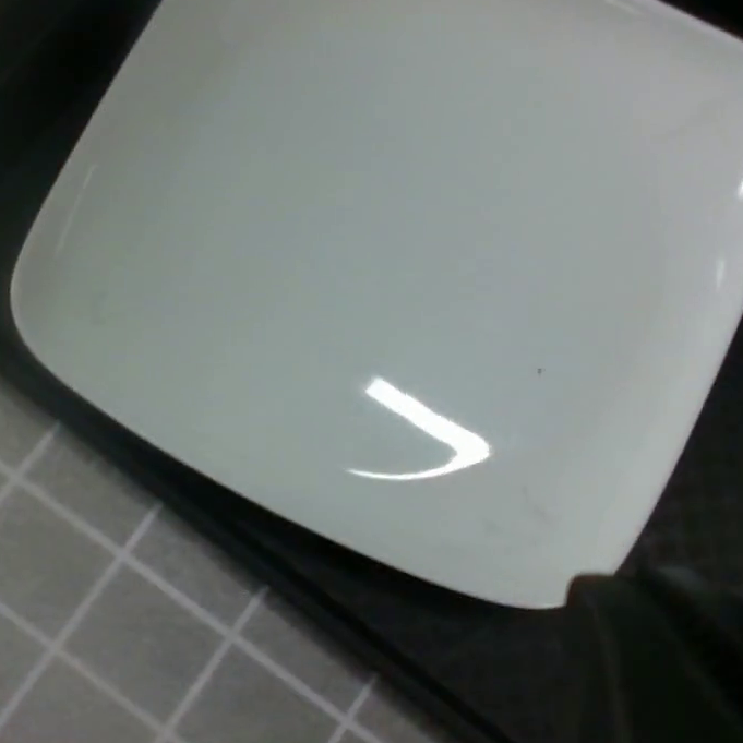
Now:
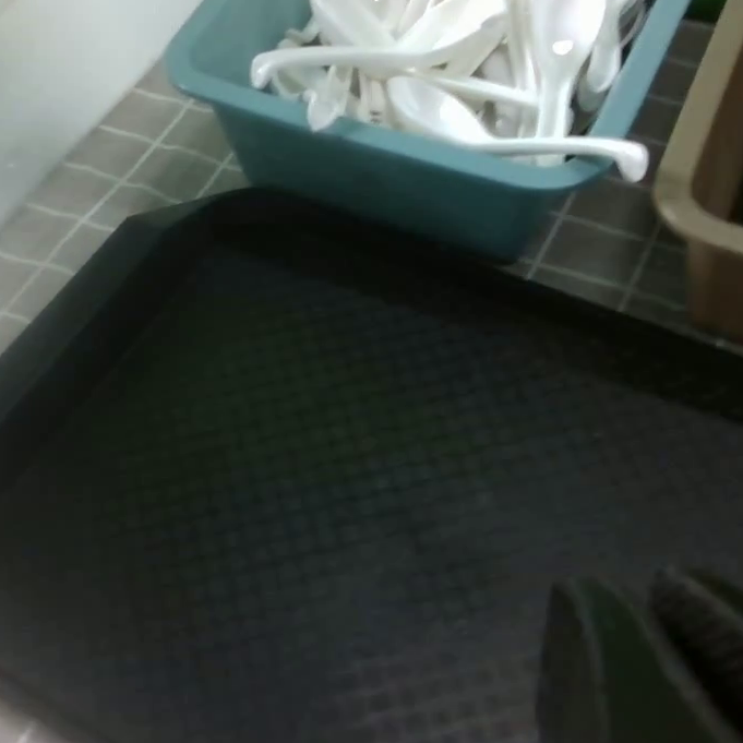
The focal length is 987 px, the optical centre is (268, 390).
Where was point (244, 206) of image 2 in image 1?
out of view
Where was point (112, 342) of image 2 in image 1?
out of view
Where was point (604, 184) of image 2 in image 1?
out of view
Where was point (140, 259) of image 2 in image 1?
out of view
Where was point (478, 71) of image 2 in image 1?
out of view
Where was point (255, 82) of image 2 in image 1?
out of view
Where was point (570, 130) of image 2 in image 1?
out of view
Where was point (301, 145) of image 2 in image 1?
out of view
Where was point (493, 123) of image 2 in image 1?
out of view
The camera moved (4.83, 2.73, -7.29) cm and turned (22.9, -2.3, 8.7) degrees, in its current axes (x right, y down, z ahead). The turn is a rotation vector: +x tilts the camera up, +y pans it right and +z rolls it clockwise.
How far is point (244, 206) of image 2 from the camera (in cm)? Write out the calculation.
Match in image 1: out of view, so can't triangulate
Estimated depth ~ 55.4 cm
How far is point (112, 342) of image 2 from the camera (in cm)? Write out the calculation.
Match in image 1: out of view, so can't triangulate
Estimated depth ~ 50.6 cm
